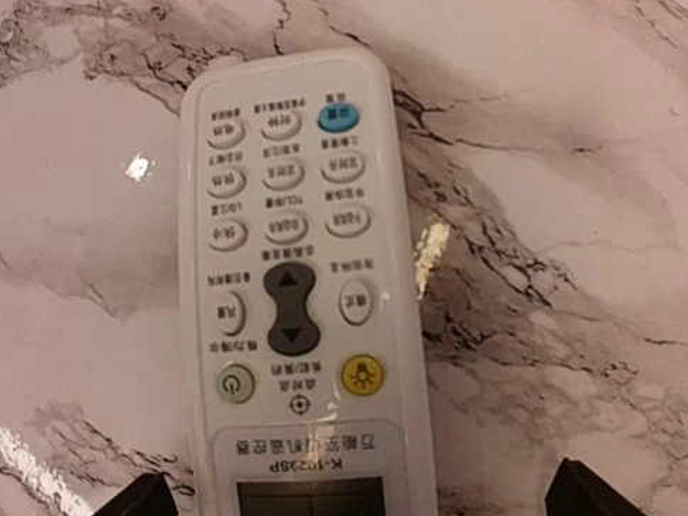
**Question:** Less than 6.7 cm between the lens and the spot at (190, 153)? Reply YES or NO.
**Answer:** NO.

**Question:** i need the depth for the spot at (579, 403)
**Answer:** Around 10.5 cm.

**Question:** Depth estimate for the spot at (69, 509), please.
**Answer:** Around 11.2 cm.

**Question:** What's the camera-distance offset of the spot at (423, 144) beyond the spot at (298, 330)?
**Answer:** Around 2.8 cm.

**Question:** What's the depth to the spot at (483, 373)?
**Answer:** Around 10.9 cm.

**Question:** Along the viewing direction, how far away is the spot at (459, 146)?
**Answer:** Around 12.0 cm.

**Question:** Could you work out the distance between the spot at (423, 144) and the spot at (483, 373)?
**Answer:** Around 5.9 cm.

